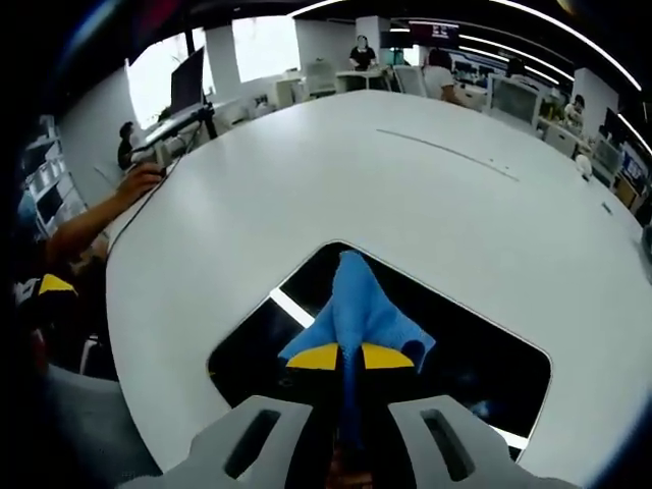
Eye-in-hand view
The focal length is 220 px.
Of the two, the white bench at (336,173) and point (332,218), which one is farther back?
white bench at (336,173)
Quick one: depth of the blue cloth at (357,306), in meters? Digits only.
0.115
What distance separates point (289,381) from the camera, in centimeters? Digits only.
7.2
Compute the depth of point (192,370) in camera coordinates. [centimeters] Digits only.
12.0
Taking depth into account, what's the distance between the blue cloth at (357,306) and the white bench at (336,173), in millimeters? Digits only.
209
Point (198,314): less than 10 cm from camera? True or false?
False
